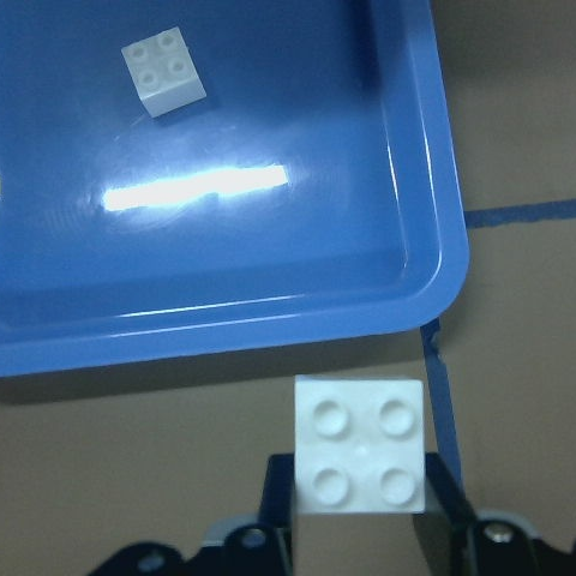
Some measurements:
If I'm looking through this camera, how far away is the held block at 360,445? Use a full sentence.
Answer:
The camera is separated from the held block at 360,445 by 0.136m.
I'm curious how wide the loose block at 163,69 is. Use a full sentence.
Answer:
For the loose block at 163,69, the width is 0.031m.
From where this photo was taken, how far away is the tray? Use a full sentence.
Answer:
In camera coordinates, the tray has a depth of 0.284m.
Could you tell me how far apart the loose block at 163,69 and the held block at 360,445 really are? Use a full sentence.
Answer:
A straight line from the loose block at 163,69 to the held block at 360,445 would be 0.226m long.
